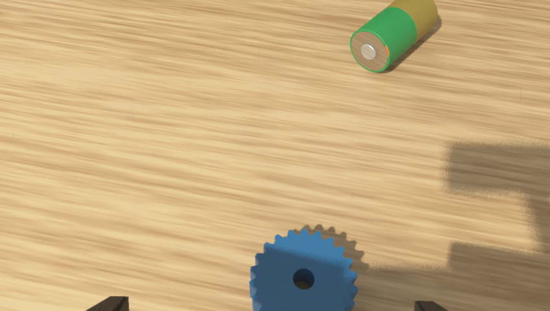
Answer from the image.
1. Give an estimate of the distance between the battery seen at 392,33 and the gear seen at 305,267. Report lengths in mm. Tell me briefly.
About 169 millimeters.
2. I'm trying to tell which is farther from the camera, the battery seen at 392,33 or the gear seen at 305,267. Tell me briefly.
It's the battery.
3. Which of the spot at 277,134 or the spot at 421,257 is the shorter distance from the camera? Tell me briefly.
That's the spot at 421,257.
4. the depth at the spot at 378,308 (mm)? Tell me briefly.
The camera is 222 millimeters from the spot at 378,308.
5. Estimate depth: the spot at 540,80. Report lengths in mm. Tell me briefly.
It's about 315 millimeters away.
6. What distance separates the spot at 196,162 from the spot at 421,257 (mm)? Tell me briefly.
Looks like 140 millimeters.
